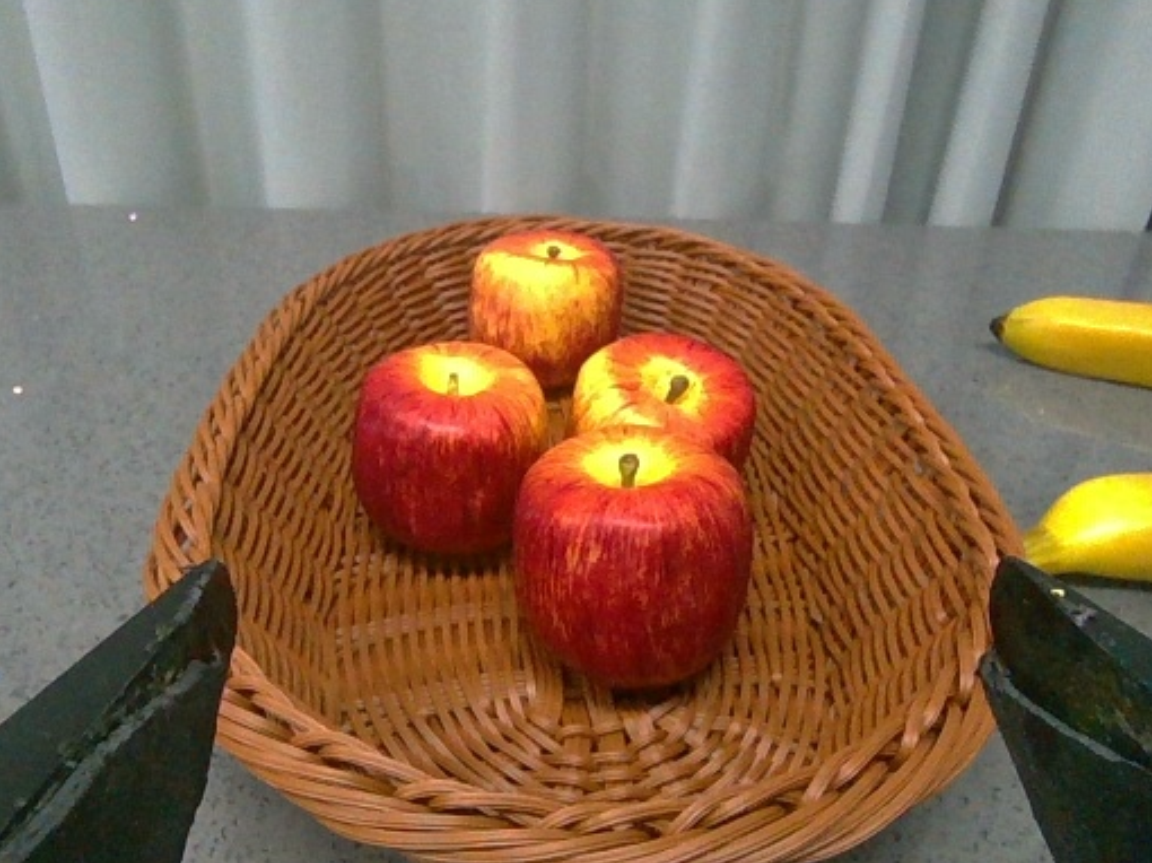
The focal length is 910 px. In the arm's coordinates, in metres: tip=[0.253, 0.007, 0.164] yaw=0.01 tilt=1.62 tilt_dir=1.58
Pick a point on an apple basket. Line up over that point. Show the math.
Apple basket: pixel (394, 701)
Spot straight below the gripper: below the picture
Gap right in the picture ≈ -0.040 m
Gap up in the picture ≈ 0.108 m
Picture right, in the arm's axes = (cos(yaw), sin(yaw)) = (cos(0.01), sin(0.01)) = (1.000, 0.010)
Picture up, in the arm's axes = (-sin(yaw), cos(yaw)) = (-0.010, 1.000)
Move = gap right × picture right + gap up × picture up = -0.040 × (1.000, 0.010) + 0.108 × (-0.010, 1.000) = (-0.041, 0.108) m
New position = tip + move = (0.253, 0.007) + (-0.041, 0.108) = (0.212, 0.115) m
Length of the move = √((-0.041)² + 0.108²) = 0.116 m
Lined up before moving (within 0.02 m)? 0.116 ≥ 0.02, so no
